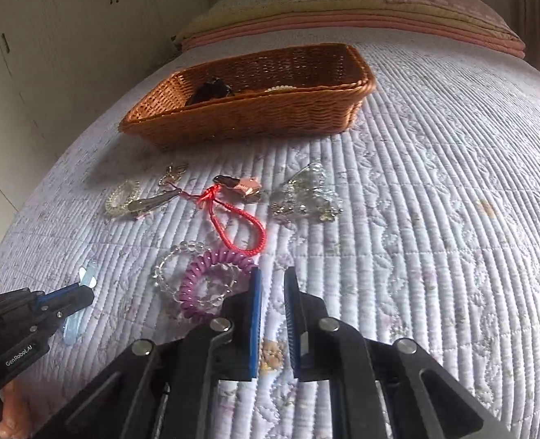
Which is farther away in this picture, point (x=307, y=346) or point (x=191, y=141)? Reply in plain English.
Point (x=191, y=141) sits farther back.
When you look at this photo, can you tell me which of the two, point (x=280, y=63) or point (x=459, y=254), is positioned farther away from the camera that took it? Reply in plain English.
Looks like point (x=280, y=63).
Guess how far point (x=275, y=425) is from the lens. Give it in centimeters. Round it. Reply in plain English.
Estimated at 10 cm.
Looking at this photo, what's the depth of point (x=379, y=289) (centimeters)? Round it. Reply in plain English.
Approximately 14 cm.
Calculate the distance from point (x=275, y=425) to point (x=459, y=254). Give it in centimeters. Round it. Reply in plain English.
Roughly 16 cm in a straight line.
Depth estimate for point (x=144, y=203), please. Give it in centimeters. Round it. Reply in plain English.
Approximately 22 cm.
